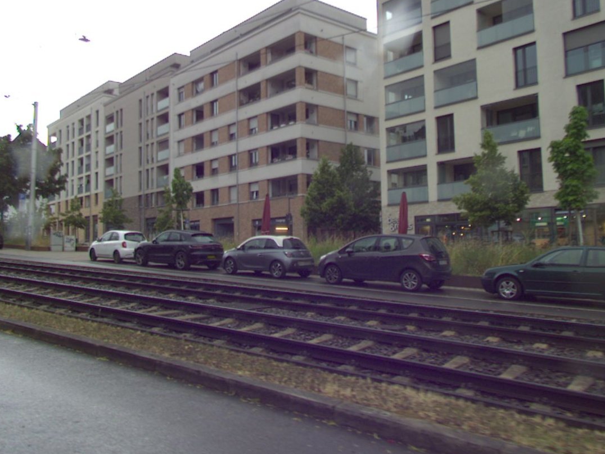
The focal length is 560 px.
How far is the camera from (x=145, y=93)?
65191mm

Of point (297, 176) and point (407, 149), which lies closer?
point (407, 149)

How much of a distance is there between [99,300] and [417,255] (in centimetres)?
875

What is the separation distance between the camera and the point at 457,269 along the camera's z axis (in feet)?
60.6

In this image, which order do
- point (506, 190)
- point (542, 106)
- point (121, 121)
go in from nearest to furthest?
1. point (506, 190)
2. point (542, 106)
3. point (121, 121)

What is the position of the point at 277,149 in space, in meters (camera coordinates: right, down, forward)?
(-2.26, -6.66, 49.21)

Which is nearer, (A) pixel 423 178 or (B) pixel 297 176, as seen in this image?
(A) pixel 423 178

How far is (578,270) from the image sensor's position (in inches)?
546

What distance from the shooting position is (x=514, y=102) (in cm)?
3314

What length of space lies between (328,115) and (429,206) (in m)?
15.0

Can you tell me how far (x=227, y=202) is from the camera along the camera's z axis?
5240 centimetres

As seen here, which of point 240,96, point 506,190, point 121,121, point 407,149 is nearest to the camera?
point 506,190

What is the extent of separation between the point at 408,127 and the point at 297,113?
10068 mm

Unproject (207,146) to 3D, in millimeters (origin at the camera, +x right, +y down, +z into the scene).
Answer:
(-9496, -7812, 55073)

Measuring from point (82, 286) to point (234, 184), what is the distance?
124 feet

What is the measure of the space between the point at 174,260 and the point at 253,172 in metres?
27.6

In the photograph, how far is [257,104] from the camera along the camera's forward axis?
4922cm

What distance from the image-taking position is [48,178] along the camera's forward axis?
141 ft

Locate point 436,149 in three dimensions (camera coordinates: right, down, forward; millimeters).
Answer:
(8299, -4709, 35841)

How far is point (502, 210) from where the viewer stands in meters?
23.8

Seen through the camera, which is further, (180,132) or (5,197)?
(180,132)

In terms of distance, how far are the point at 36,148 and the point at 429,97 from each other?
28.7 meters

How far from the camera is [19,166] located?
134 ft
